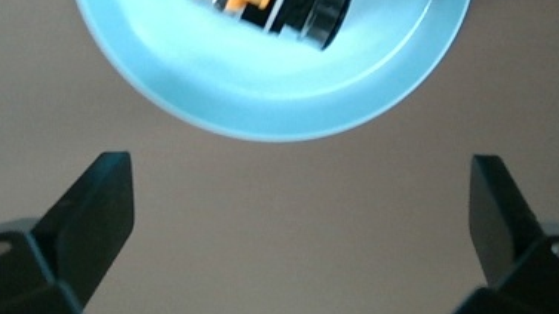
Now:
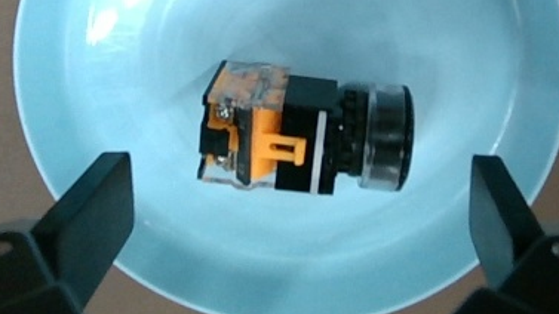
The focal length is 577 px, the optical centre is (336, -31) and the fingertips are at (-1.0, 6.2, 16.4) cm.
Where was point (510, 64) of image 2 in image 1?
out of view
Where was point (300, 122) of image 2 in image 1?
out of view
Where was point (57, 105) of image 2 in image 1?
out of view
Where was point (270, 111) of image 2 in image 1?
out of view
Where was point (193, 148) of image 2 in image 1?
out of view
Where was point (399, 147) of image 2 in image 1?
[333, 20]
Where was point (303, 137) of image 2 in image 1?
out of view
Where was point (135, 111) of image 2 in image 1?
out of view
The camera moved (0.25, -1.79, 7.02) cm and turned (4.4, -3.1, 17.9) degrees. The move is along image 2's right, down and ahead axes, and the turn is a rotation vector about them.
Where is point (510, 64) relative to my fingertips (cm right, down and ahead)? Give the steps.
Same point in image 1: out of view, so can't triangulate
Estimated depth ≈ 19.9 cm
Right of the camera = (x - centre x) · depth / focal length = (510 - 336) · 19.9 / 577 = 6.0 cm
Down from the camera = (y - centre y) · depth / focal length = (64 - (-31)) · 19.9 / 577 = 3.3 cm
Offset = (right, down, depth) - fingertips = (6.0, 3.3, 19.9) - (-1.0, 6.2, 16.4) = (7.0, -2.9, 3.5) cm
Between the fingers? no
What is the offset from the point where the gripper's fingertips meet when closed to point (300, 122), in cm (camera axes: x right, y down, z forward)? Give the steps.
Same point in image 1: out of view, so can't triangulate
Estimated depth ≈ 17.4 cm
Right of the camera = (x - centre x) · depth / focal length = (300 - 336) · 17.4 / 577 = -1.1 cm
Down from the camera = (y - centre y) · depth / focal length = (122 - (-31)) · 17.4 / 577 = 4.6 cm
Offset = (right, down, depth) - fingertips = (-1.1, 4.6, 17.4) - (-1.0, 6.2, 16.4) = (-0.1, -1.6, 1.0) cm
Between the fingers? maybe
